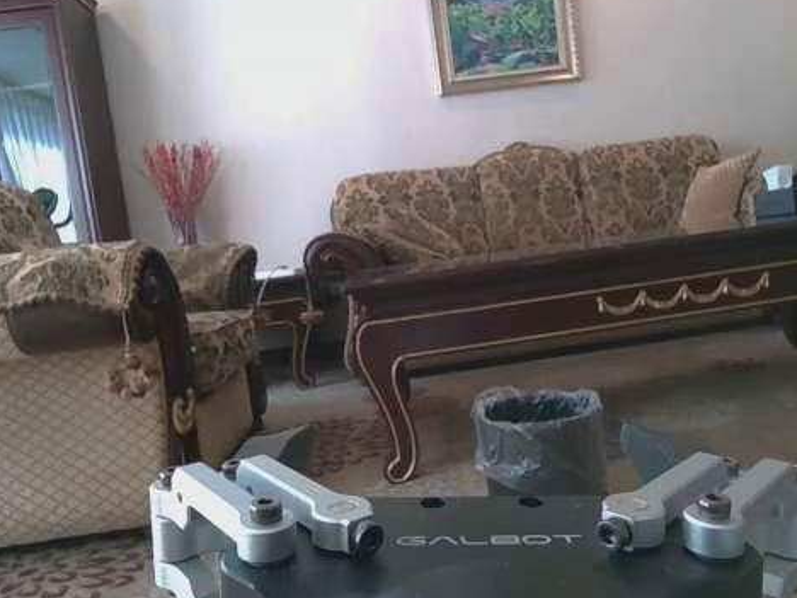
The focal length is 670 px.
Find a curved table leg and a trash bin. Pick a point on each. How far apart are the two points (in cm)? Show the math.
Curved table leg: pixel (794, 327), depth ≈ 245.5 cm
Trash bin: pixel (540, 437), depth ≈ 110.9 cm
Offset across the image ≈ 115.5 cm
Depth offset = 245.5 - 110.9 = 134.6 cm
Distance = sqrt(offset across the image^2 + depth offset^2) = sqrt(115.5^2 + 134.6^2) = 177.4 cm
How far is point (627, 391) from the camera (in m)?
2.229
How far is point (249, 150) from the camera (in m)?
3.669
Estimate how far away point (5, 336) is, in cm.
129.3
